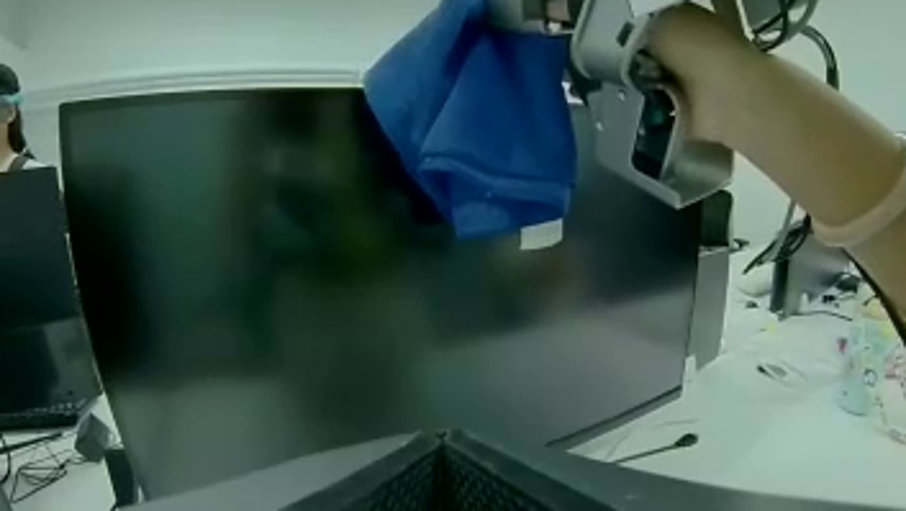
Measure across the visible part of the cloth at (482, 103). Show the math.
Real span ~ 16.8 cm
Edges: (427, 17), (559, 222)
Apparent span = sqrt((559 - 427)**2 + (222 - 17)**2) = 244 px
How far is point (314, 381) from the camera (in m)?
0.272
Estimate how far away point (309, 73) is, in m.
2.676
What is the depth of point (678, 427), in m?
0.522
